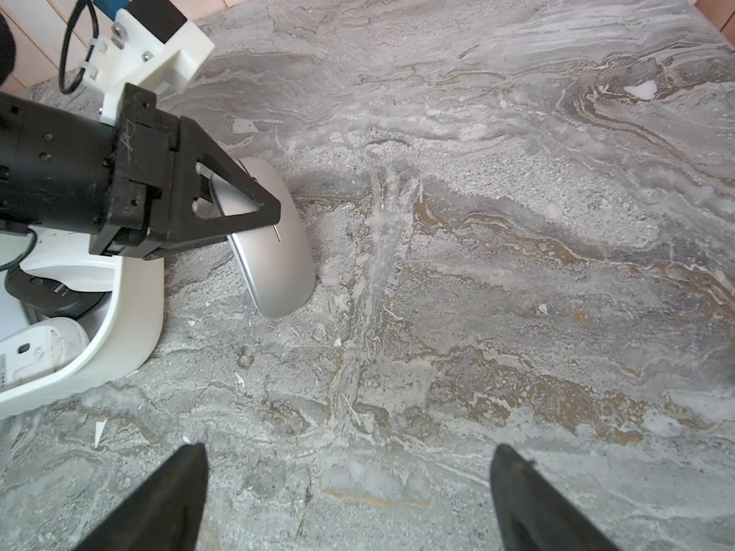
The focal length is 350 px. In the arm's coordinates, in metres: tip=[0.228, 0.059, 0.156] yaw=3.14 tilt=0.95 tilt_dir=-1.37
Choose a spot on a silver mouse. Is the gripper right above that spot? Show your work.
Silver mouse: at (274, 265)
Going straight down, the gripper lands at: (412, 453)
Error right in the picture ≈ -0.085 m
Error up in the picture ≈ 0.112 m
Picture right, in the arm's axes = (cos(yaw), sin(yaw)) = (cos(3.14), sin(3.14)) = (-1.000, 0.002)
Picture up, in the arm's axes = (-sin(yaw), cos(yaw)) = (-0.002, -1.000)
Move = error right × picture right + error up × picture up = -0.085 × (-1.000, 0.002) + 0.112 × (-0.002, -1.000) = (0.085, -0.112) m
Goal = tip + move = (0.228, 0.059) + (0.085, -0.112) = (0.313, -0.053) m
Length of the move = √(0.085² + (-0.112)²) = 0.141 m
Lined up (within 0.02 m)? 0.141 ≥ 0.02, so no
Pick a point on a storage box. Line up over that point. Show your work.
Storage box: at (28, 398)
Going straight down, the gripper lands at: (412, 453)
Error right in the picture ≈ -0.281 m
Error up in the picture ≈ 0.032 m
Picture right, in the arm's axes = (cos(yaw), sin(yaw)) = (cos(3.14), sin(3.14)) = (-1.000, 0.002)
Picture up, in the arm's axes = (-sin(yaw), cos(yaw)) = (-0.002, -1.000)
Move = error right × picture right + error up × picture up = -0.281 × (-1.000, 0.002) + 0.032 × (-0.002, -1.000) = (0.281, -0.033) m
Goal = tip + move = (0.228, 0.059) + (0.281, -0.033) = (0.509, 0.026) m
Length of the move = √(0.281² + (-0.033)²) = 0.283 m
Lined up before moving (within 0.02 m)? 0.283 ≥ 0.02, so no
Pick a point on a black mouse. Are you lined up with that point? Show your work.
Black mouse: at (55, 293)
Going straight down, the gripper lands at: (412, 453)
Error right in the picture ≈ -0.306 m
Error up in the picture ≈ 0.117 m
Picture right, in the arm's axes = (cos(yaw), sin(yaw)) = (cos(3.14), sin(3.14)) = (-1.000, 0.002)
Picture up, in the arm's axes = (-sin(yaw), cos(yaw)) = (-0.002, -1.000)
Move = error right × picture right + error up × picture up = -0.306 × (-1.000, 0.002) + 0.117 × (-0.002, -1.000) = (0.306, -0.118) m
Goal = tip + move = (0.228, 0.059) + (0.306, -0.118) = (0.534, -0.059) m
Length of the move = √(0.306² + (-0.118)²) = 0.328 m
Lined up (within 0.02 m)? 0.328 ≥ 0.02, so no
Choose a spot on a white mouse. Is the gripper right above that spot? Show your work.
White mouse: at (28, 355)
Going straight down, the gripper lands at: (412, 453)
Error right in the picture ≈ -0.301 m
Error up in the picture ≈ 0.063 m
Picture right, in the arm's axes = (cos(yaw), sin(yaw)) = (cos(3.14), sin(3.14)) = (-1.000, 0.002)
Picture up, in the arm's axes = (-sin(yaw), cos(yaw)) = (-0.002, -1.000)
Move = error right × picture right + error up × picture up = -0.301 × (-1.000, 0.002) + 0.063 × (-0.002, -1.000) = (0.301, -0.064) m
Goal = tip + move = (0.228, 0.059) + (0.301, -0.064) = (0.529, -0.005) m
Length of the move = √(0.301² + (-0.064)²) = 0.308 m
Lined up (within 0.02 m)? 0.308 ≥ 0.02, so no
